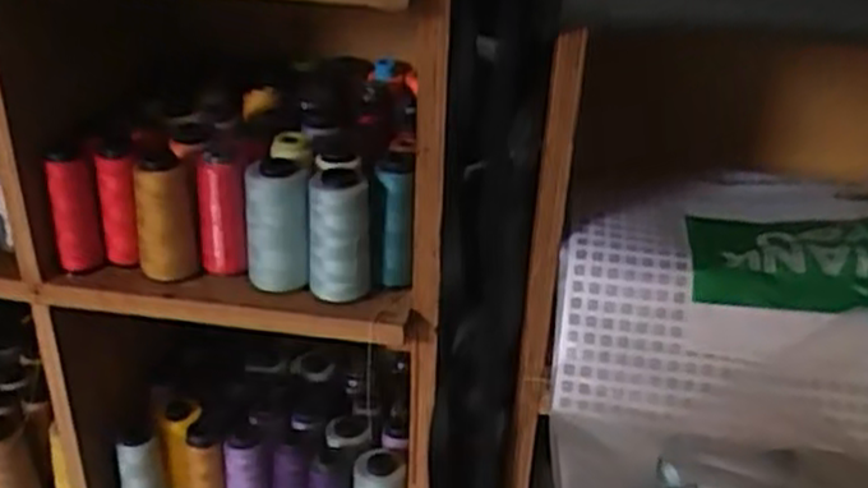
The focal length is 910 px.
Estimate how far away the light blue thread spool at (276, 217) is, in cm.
77.8
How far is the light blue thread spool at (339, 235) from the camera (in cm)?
77.5
